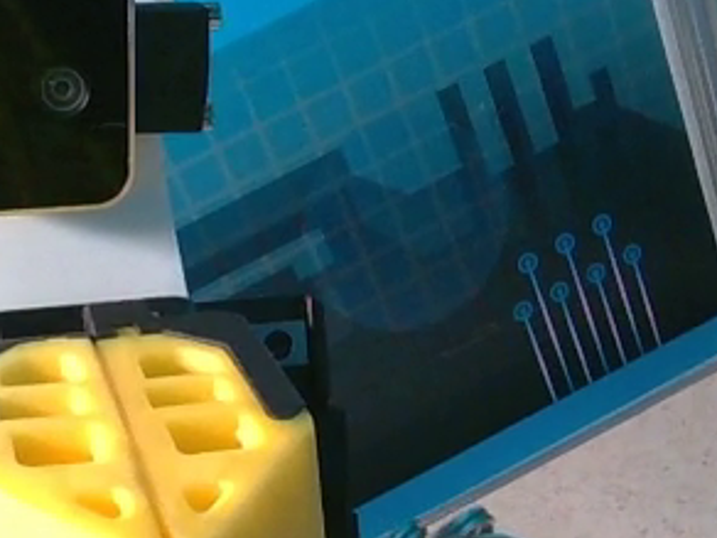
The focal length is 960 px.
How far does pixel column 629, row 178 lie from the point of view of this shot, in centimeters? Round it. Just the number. 88
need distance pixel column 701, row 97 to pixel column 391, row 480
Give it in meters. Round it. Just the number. 0.42
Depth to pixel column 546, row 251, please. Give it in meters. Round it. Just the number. 0.87
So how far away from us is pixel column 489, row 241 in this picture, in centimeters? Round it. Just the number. 85
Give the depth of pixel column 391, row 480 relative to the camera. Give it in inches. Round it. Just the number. 34
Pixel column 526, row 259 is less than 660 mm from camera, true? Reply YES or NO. NO
